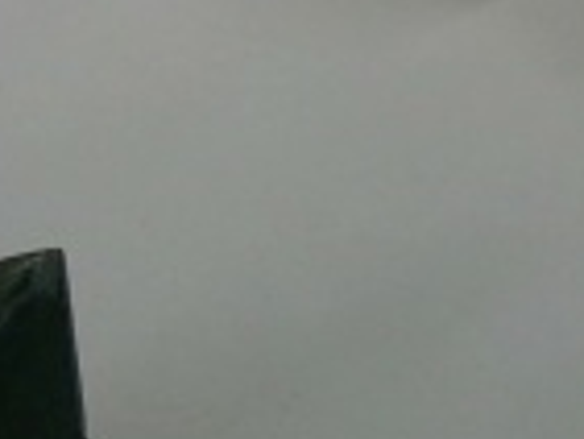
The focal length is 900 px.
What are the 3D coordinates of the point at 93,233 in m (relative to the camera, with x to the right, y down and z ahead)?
(-0.045, 0.003, 0.216)

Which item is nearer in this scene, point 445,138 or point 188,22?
point 445,138

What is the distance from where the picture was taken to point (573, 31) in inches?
9.71

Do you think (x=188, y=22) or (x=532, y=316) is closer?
(x=532, y=316)

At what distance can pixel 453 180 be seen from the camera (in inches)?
8.41

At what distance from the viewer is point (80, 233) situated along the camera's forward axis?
21.6 cm

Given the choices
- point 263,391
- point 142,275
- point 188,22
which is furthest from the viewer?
point 188,22

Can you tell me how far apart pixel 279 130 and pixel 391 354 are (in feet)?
0.25

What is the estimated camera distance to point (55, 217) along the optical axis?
0.724 feet

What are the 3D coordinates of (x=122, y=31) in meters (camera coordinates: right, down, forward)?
(-0.049, -0.055, 0.271)

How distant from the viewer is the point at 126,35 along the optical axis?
269 mm

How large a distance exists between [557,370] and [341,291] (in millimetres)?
49

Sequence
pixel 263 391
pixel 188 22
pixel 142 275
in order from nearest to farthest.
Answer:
pixel 263 391 < pixel 142 275 < pixel 188 22

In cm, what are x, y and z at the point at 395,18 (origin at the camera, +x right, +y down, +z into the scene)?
(3.1, -5.8, 26.0)

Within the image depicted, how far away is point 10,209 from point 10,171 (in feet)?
0.04

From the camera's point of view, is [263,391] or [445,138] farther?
[445,138]

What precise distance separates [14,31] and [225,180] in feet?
0.32

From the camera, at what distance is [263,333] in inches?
7.50

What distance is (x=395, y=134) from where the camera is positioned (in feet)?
0.74

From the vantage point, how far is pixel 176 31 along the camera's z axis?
0.27 m

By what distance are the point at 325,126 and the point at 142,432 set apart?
0.304 feet

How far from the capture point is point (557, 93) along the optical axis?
0.23 metres

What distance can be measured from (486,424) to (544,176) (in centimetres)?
6.9
